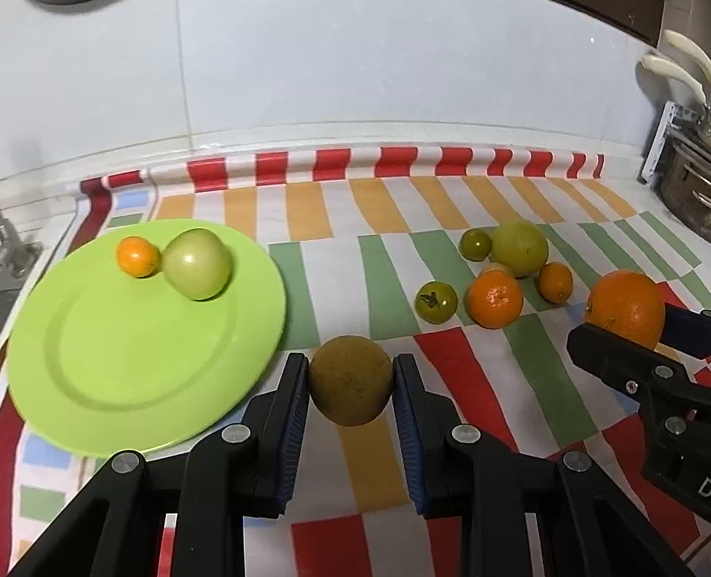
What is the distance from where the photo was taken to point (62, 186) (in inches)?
12.78

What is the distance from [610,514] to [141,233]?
35.3cm

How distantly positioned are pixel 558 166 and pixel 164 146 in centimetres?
51.3

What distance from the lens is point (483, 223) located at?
36.1 centimetres

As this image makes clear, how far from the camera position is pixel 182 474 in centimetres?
6.8

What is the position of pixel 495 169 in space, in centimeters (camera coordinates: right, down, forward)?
(18.2, -15.1, 44.1)

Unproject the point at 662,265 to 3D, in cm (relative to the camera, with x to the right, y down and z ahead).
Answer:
(36.5, -2.2, 33.2)

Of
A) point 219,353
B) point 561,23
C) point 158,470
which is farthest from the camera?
point 561,23

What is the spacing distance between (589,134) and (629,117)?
0.336 feet

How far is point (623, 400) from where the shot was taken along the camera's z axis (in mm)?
212

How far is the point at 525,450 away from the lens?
0.19 meters

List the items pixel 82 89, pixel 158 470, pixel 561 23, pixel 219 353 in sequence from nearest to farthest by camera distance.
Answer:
pixel 158 470 → pixel 219 353 → pixel 82 89 → pixel 561 23

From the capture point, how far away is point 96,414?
174 mm

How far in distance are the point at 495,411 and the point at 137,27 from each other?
1.470 ft

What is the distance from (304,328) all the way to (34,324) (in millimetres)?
214

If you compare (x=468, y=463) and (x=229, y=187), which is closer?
(x=468, y=463)

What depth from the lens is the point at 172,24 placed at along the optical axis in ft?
0.86

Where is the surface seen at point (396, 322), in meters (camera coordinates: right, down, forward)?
(0.029, 0.024, 0.261)

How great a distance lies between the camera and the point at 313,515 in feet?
0.53

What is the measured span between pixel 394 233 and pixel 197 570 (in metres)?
0.32

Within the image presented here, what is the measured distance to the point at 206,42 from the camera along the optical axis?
0.942 ft

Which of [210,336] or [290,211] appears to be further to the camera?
[290,211]

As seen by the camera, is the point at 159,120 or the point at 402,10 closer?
the point at 402,10
